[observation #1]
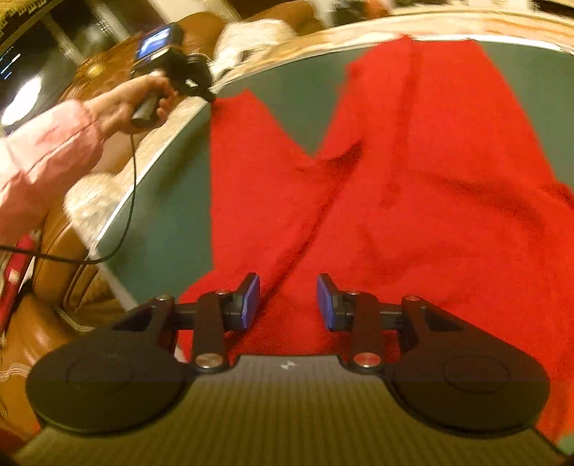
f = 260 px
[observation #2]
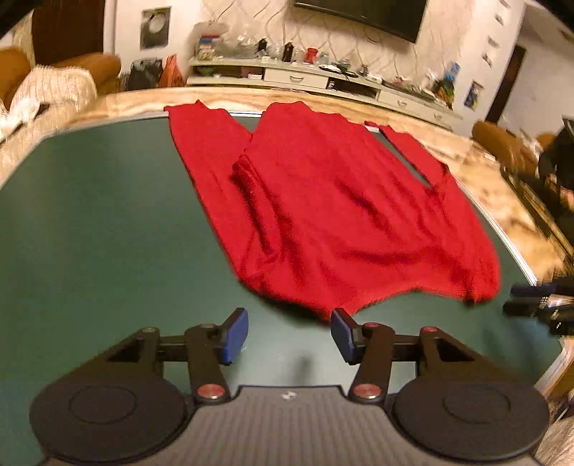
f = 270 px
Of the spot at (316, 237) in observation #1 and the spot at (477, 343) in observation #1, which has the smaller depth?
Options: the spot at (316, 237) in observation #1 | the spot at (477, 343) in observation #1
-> the spot at (477, 343) in observation #1
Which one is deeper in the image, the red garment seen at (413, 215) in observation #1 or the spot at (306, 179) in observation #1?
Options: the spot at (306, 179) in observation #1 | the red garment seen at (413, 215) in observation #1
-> the spot at (306, 179) in observation #1
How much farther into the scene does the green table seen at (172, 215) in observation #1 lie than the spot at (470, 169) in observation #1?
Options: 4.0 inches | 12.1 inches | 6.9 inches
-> 6.9 inches
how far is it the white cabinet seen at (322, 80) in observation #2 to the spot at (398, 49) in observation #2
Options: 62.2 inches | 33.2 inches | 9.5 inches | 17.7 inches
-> 33.2 inches
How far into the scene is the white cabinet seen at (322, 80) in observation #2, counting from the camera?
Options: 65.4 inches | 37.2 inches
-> 65.4 inches
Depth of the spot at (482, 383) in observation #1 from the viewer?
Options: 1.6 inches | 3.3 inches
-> 1.6 inches
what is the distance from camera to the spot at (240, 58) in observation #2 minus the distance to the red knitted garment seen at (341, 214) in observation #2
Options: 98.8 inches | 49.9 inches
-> 49.9 inches
